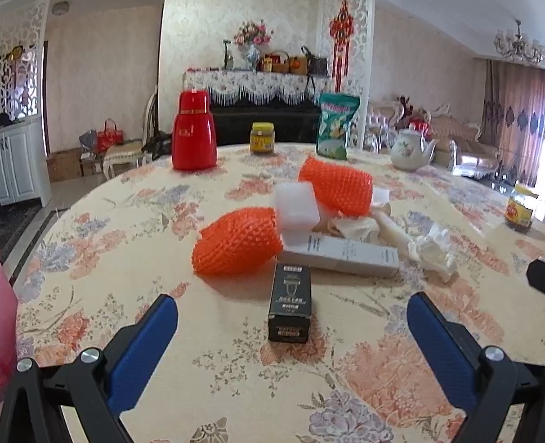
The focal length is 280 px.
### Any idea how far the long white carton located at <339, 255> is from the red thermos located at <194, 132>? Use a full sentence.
Going straight from the long white carton located at <339, 255> to the red thermos located at <194, 132> covers 22.5 in.

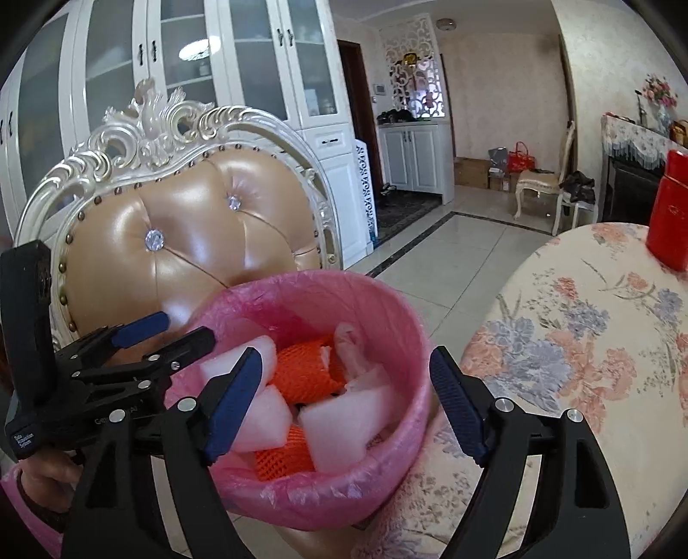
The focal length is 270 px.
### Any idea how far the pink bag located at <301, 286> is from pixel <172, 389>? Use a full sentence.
Going straight from the pink bag located at <301, 286> to pixel <172, 389> covers 6.8 in.

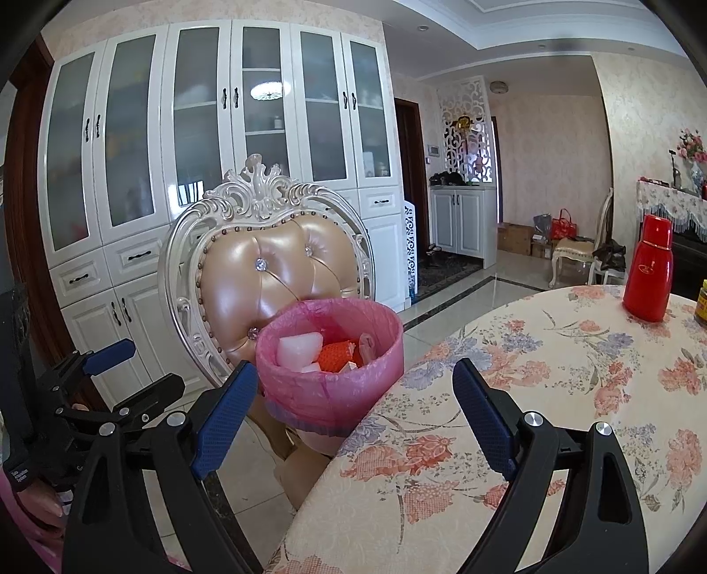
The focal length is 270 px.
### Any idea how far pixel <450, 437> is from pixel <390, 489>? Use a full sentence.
Going straight from pixel <450, 437> to pixel <390, 489> covers 3.5 in.

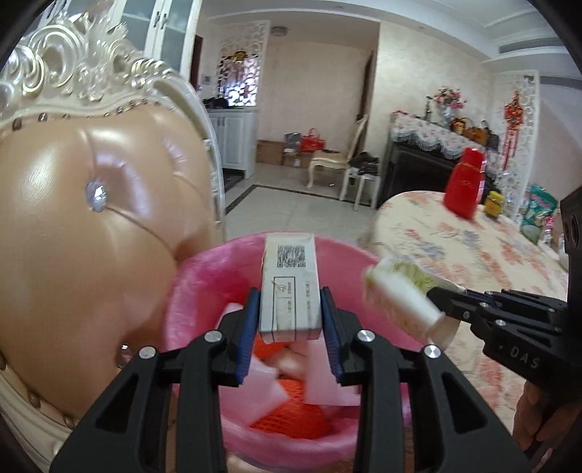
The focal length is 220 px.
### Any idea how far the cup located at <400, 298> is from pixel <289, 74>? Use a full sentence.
Going straight from the cup located at <400, 298> to pixel <289, 74> covers 168.7 in.

